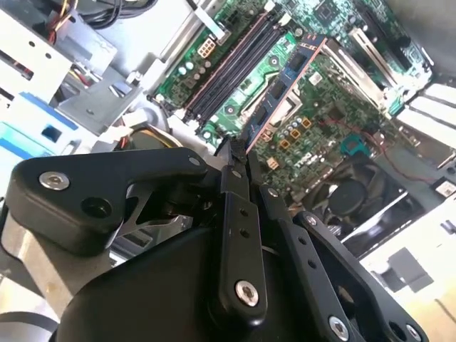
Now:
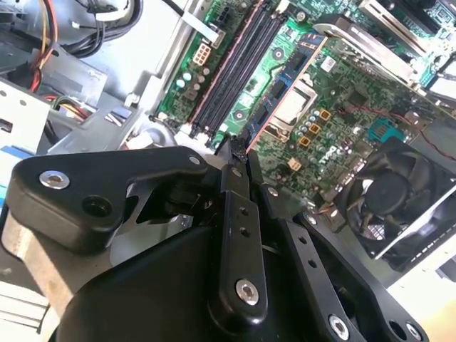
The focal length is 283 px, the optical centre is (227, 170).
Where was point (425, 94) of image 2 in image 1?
[390, 118]
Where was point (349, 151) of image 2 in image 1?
[322, 159]
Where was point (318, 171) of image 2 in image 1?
[293, 173]
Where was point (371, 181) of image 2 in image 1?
[336, 186]
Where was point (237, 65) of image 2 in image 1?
[236, 64]
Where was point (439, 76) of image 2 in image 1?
[405, 107]
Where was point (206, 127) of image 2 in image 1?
[199, 116]
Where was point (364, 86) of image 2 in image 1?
[343, 104]
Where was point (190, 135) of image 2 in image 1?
[182, 120]
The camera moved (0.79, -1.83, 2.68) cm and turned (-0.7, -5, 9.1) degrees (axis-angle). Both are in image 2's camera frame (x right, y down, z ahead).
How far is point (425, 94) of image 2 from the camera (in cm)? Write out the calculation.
In image 1: (390, 118)
Lens distortion: small
Corrected for the turn = (390, 118) rotated by (0.7, 5, -9.1) degrees = (414, 83)
Parallax in x = 414 - 425 = -11 px
Pixels from centre = 414 - 227 = 187 px
Depth = (focal length * move right - pixels from centre * move ahead) / parallax = (283 * 0.79 - 187 * 2.68) / (-11) = (223.57 - 501.16) / (-11) = -277.59 / (-11) = 25.2 cm
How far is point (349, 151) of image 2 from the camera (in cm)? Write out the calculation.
In image 1: (322, 159)
Lens distortion: small
Corrected for the turn = (322, 159) rotated by (0.7, 5, -9.1) degrees = (347, 138)
Parallax in y = 138 - 151 = -13 px
Pixels from centre = 138 - 170 = -32 px
Depth = (focal length * move down - pixels from centre * move ahead) / parallax = (283 * (-1.83) - (-32) * 2.68) / (-13) = (-517.89 - (-85.76)) / (-13) = -432.13 / (-13) = 33.2 cm
